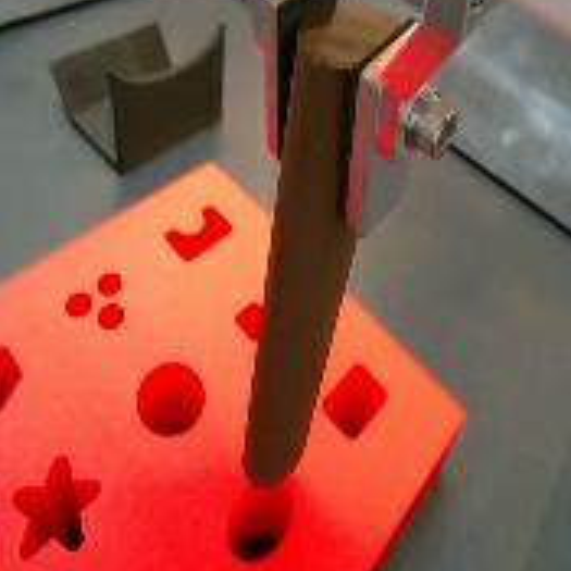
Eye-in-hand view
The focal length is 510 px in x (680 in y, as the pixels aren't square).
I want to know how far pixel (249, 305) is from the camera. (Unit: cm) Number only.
31.7
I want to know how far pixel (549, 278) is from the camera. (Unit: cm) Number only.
44.2
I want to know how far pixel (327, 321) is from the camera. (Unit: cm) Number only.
17.8
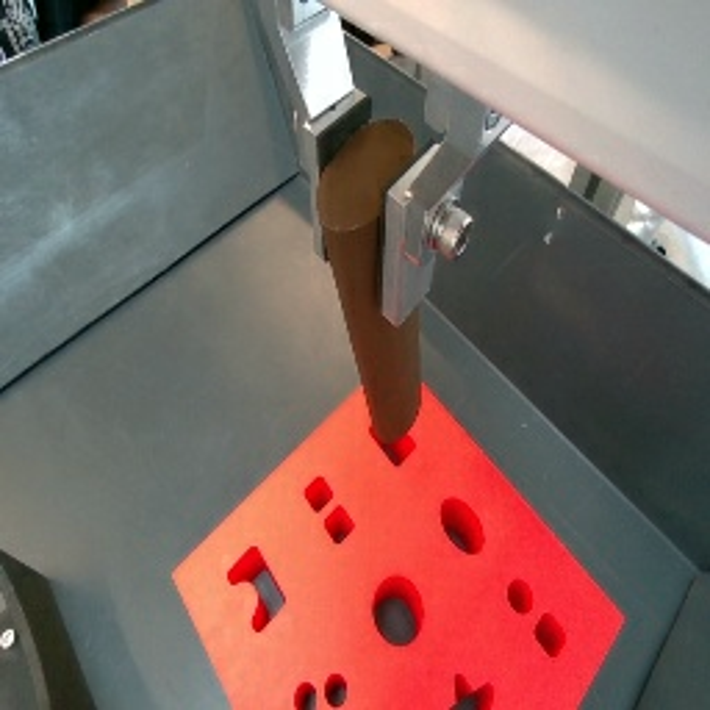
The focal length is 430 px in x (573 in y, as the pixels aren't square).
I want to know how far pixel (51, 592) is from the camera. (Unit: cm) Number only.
34.9
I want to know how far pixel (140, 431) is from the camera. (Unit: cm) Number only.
41.7
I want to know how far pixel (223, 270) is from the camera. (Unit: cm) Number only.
50.7
